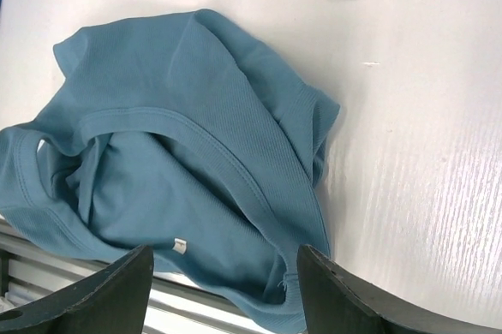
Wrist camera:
forward gap from the fingertips along the approach axis to the cloth located at <180, 134> ... 0.111 m.
the cloth located at <180, 134> offset left or right of the fingertips ... 0.033 m to the left.
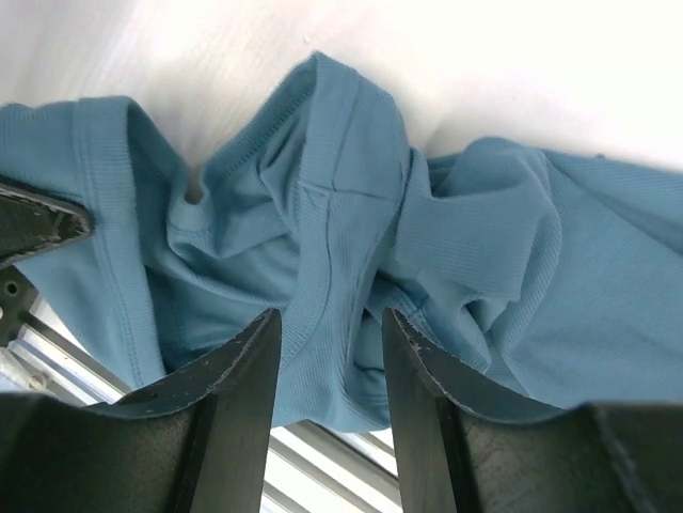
forward gap from the fingertips along the approach axis to the cloth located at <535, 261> ... 0.038 m.
the cloth offset left or right of the fingertips ... 0.090 m to the right.
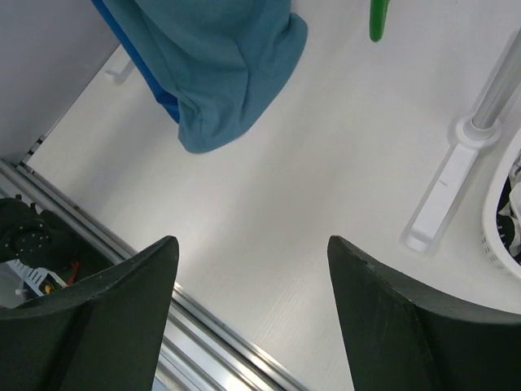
forward gap from the fingertips along the approach axis to the cloth located at <223, 56> ... 0.420 m.
the cloth located at <223, 56> offset left or right of the fingertips ... 0.054 m to the left.
